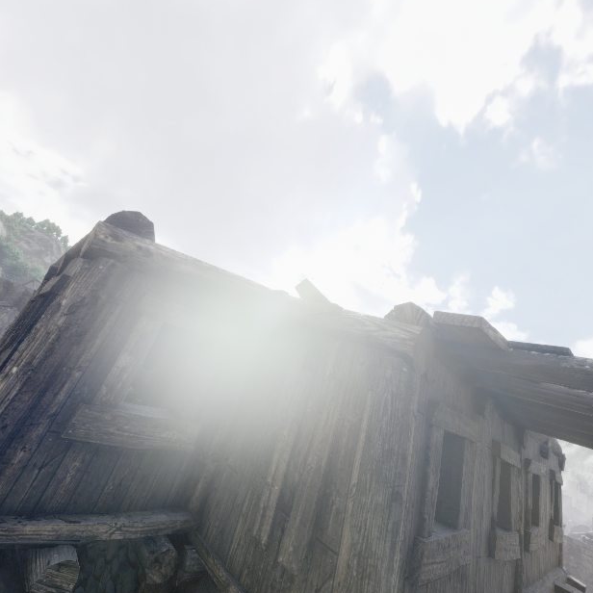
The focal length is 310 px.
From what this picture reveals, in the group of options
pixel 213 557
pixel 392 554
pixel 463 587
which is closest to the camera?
pixel 392 554

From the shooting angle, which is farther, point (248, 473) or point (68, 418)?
point (248, 473)

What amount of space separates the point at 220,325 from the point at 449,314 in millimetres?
2622

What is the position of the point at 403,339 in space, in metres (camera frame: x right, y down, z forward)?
(1.00, 0.40, 2.90)

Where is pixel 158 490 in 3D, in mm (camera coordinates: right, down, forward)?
(-1509, 2119, 3332)

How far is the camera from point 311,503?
2655 millimetres

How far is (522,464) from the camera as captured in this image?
17.9ft

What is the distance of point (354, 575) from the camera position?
2.25m

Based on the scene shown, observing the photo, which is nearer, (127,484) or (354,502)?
(354,502)

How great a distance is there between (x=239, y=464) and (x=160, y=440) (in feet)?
2.99

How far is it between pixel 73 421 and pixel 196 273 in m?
1.89

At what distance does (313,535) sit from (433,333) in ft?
6.87

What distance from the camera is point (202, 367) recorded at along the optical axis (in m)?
3.75

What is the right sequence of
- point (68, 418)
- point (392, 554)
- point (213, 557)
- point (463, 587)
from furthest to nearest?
point (463, 587)
point (213, 557)
point (68, 418)
point (392, 554)

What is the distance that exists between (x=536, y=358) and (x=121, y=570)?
5.08 metres

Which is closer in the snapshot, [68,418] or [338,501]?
[338,501]

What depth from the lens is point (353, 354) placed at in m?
3.26

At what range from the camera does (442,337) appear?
9.76 ft

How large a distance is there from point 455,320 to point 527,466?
521cm

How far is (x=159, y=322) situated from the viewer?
3.39 m

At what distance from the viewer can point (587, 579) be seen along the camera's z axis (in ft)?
75.2

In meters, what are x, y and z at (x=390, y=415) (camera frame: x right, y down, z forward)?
(0.81, 1.03, 2.67)

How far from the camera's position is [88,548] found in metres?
4.43
